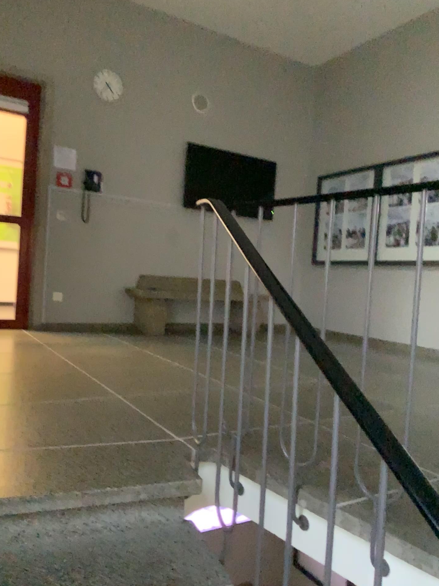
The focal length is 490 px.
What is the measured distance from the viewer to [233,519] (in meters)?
1.53

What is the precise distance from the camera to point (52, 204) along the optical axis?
4864mm

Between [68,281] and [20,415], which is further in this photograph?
[68,281]

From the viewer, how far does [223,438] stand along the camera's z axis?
6.30 feet

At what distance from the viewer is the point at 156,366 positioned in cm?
333

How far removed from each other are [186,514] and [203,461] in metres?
0.20

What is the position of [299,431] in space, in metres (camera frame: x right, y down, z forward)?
(0.34, 0.59, 2.09)

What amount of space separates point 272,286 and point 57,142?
437cm

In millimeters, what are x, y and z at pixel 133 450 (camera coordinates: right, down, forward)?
(-307, 562, 1758)

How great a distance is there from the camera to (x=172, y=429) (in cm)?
204

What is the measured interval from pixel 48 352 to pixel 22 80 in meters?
2.87

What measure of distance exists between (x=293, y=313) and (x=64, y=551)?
37.9 inches

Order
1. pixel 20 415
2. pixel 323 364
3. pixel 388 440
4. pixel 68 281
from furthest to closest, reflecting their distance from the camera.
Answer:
pixel 68 281, pixel 20 415, pixel 323 364, pixel 388 440

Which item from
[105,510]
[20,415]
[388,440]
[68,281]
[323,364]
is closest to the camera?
[388,440]

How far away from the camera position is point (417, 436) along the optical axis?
193 centimetres

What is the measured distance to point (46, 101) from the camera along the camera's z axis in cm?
479

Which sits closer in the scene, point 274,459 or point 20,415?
point 274,459

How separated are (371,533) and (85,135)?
4863 mm

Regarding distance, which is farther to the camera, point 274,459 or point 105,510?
point 274,459

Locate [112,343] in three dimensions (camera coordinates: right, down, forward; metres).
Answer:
(-0.91, 0.43, 4.17)

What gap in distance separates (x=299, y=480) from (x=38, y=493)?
85cm

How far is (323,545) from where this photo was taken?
1474mm

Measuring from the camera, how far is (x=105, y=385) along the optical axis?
269 cm
